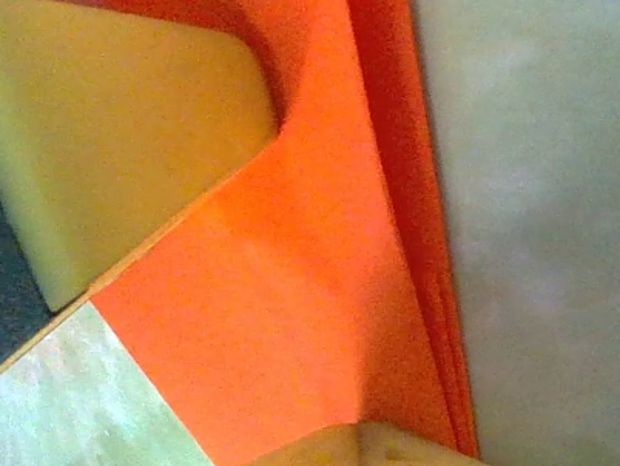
The paper at x=299, y=295 lies at roughly 9.4 cm from the camera.
Measured from the camera, the farther of point x=267, y=352 and point x=142, y=172 is point x=267, y=352.
Between point x=165, y=148 and the paper at x=299, y=295, the distance is 3.3 cm.
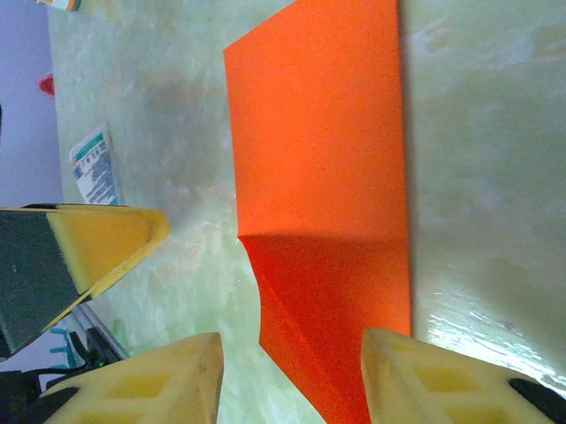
The paper at x=328, y=159 lies at roughly 13.9 cm from the camera.
Measured from the camera, the farther of the small printed packet at x=96, y=163 and point x=25, y=257 is the small printed packet at x=96, y=163.
Between point x=118, y=105 and the paper at x=328, y=159, the distance is 25.5 cm.
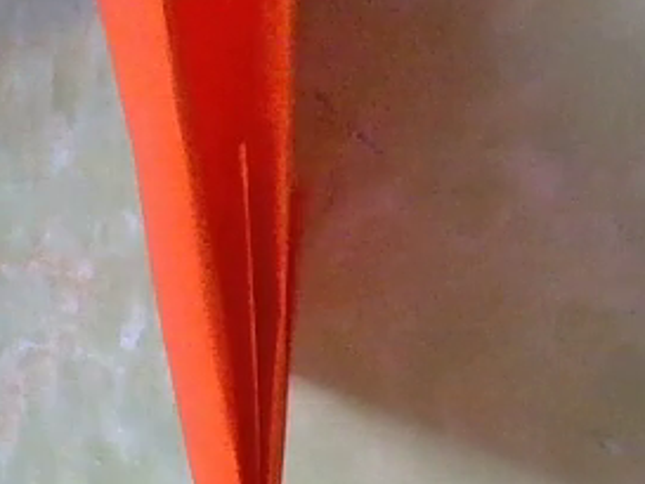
The orange paper at x=204, y=116 lies at roughly 11.4 cm from the camera.
Measured from the camera, the farther of point x=339, y=312 and point x=121, y=338 is point x=121, y=338.
Between the orange paper at x=204, y=116 and point x=339, y=312, the distance is 6.3 cm.
